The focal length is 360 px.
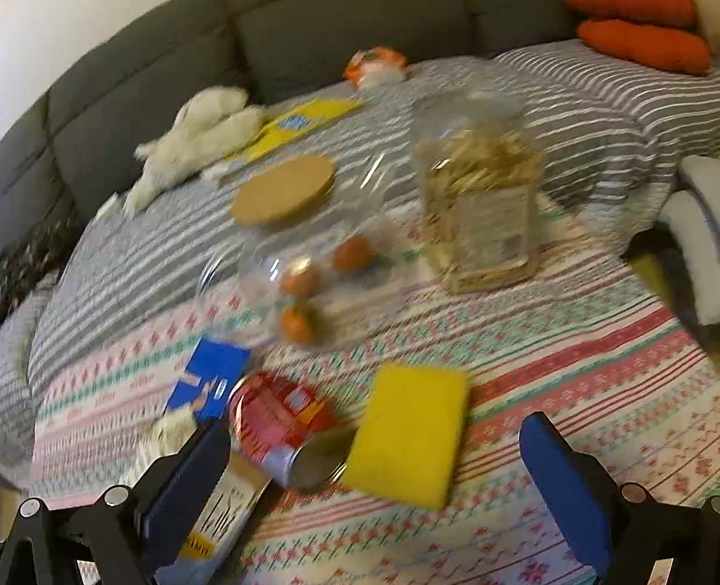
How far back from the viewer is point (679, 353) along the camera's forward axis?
196mm

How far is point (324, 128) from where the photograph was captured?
0.473m

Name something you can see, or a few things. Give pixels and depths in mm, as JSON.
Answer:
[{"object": "striped cover", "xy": [587, 108], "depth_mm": 407}, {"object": "yellow sponge", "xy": [412, 430], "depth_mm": 197}, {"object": "carton", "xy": [219, 523], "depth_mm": 182}, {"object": "red can", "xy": [283, 430], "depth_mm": 220}]

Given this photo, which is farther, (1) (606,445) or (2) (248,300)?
(2) (248,300)

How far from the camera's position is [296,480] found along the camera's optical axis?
0.629 feet

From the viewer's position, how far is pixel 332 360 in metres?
0.287

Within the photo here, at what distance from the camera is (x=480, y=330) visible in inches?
10.42

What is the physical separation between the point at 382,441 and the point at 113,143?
91.9 centimetres

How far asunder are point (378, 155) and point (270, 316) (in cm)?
22.1

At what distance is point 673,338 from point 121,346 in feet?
1.899

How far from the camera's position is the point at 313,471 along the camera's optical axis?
0.200 meters

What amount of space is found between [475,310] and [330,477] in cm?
16.8

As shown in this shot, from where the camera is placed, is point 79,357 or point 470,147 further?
point 79,357

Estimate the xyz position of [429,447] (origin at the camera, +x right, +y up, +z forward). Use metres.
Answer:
(0.039, -0.087, 0.187)

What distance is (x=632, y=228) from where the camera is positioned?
485mm

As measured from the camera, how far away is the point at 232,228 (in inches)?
15.71

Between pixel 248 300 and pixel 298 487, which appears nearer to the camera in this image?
pixel 298 487

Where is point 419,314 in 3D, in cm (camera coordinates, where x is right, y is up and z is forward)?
(4.9, -1.8, 29.3)
